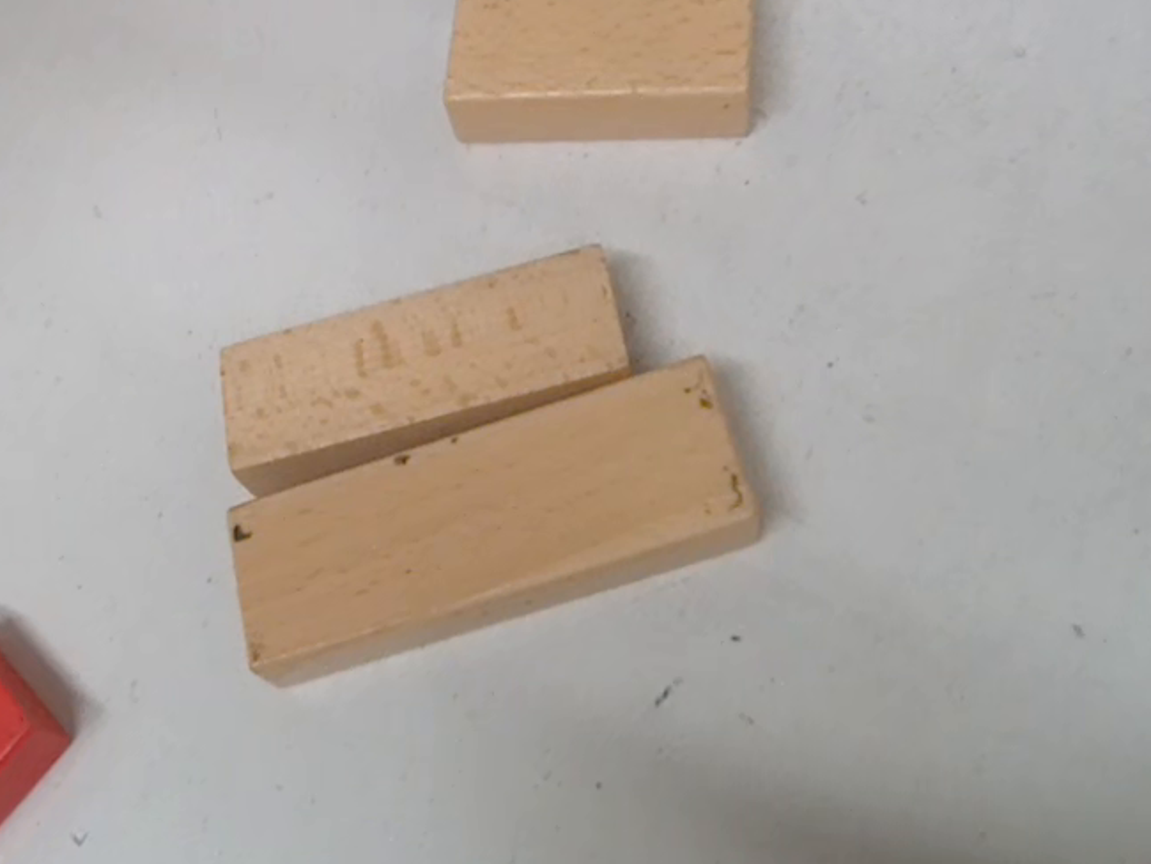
What's the distance from my viewpoint to the short beige plank at (576,498)?
Answer:
0.206m
Okay, and how long is the short beige plank at (576,498)?
Answer:
0.090m
How wide is the short beige plank at (576,498), so I know how far to open the claw?
Answer:
0.032m
